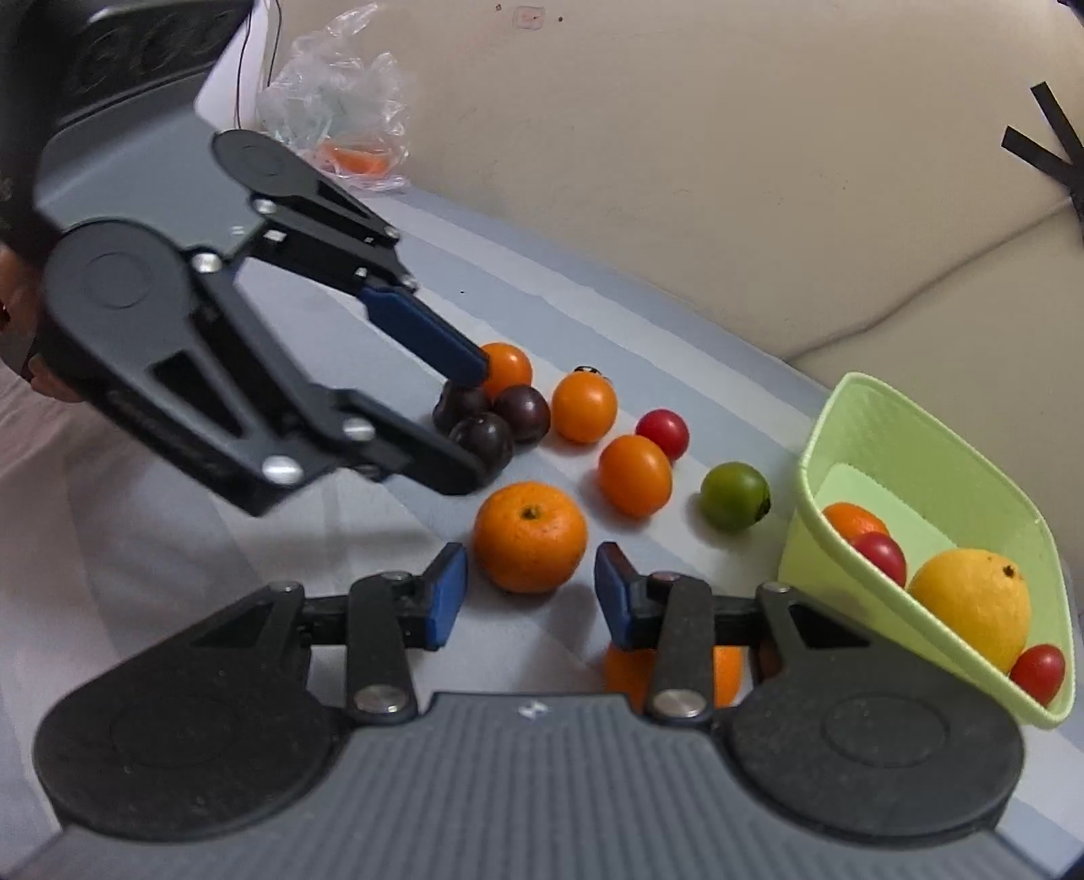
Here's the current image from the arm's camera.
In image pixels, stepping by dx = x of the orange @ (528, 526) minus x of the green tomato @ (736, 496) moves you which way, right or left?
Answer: Left
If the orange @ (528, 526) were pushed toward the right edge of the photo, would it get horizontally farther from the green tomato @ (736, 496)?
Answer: No
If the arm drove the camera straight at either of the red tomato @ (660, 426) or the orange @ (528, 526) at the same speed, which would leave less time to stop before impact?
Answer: The orange
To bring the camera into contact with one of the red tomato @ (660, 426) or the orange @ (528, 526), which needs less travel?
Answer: The orange
